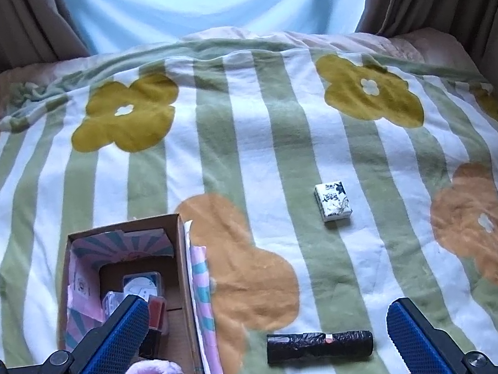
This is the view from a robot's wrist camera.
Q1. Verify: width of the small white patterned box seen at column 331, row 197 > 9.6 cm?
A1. nope

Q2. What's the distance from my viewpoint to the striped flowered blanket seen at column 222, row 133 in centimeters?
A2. roughly 50.5 cm

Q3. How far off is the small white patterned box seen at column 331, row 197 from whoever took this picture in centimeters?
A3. roughly 45.7 cm

